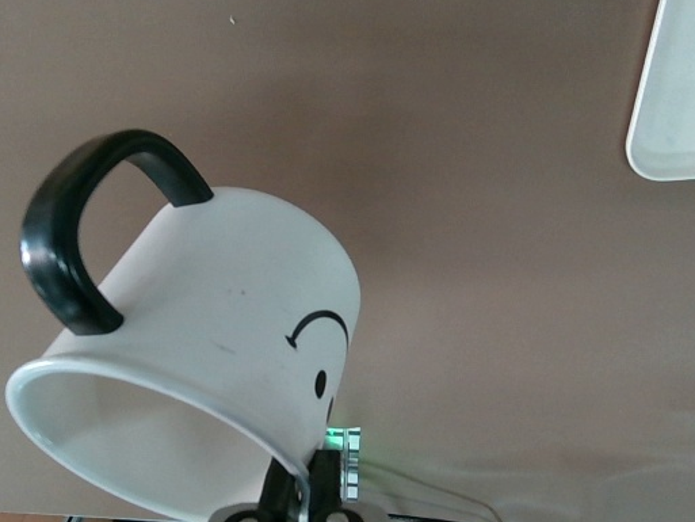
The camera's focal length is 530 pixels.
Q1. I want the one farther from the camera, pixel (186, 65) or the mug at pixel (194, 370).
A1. Pixel (186, 65)

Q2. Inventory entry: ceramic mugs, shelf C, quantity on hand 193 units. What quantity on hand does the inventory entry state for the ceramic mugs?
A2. The inventory entry states a quantity of 193 units.

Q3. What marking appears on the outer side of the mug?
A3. The mug bears simple dark facial features, including a curved line and an oval dot.

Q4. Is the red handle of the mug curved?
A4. The handle is curved, but it is black.

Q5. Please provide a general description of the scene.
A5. A white mug is tilted at the left of the view, with its open rim facing the lower left and dark gripper parts at its rim. Behind it is a plain brownish surface, with part of a pale, round-cornered object at the upper right. A thin cord-like line and a greenish, shiny item are visible near the bottom.

